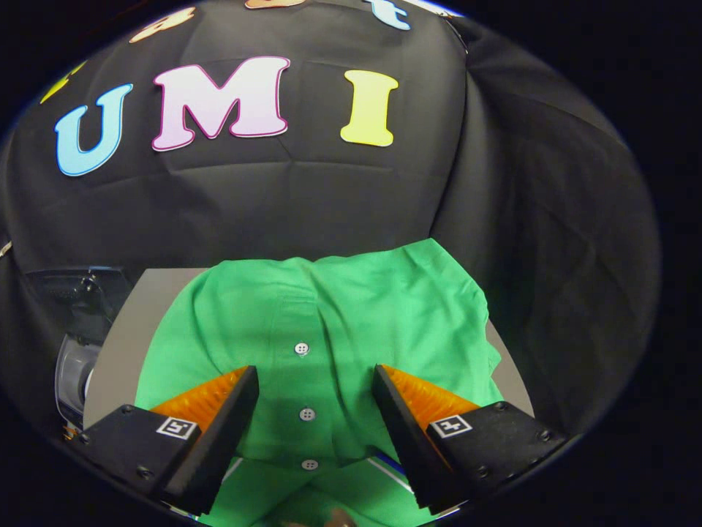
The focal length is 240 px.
(1) Is the surface at [419, 423] further back in the scene than the surface at [401, 194]? Reply YES or NO.
Solution: NO
(2) Is the surface at [149, 164] further back in the scene than the surface at [461, 193]? Reply YES or NO.
Solution: NO
(3) Is the surface at [349, 129] further back in the scene than the black cloth wall near [297, 212]? Reply YES or NO.
Solution: NO
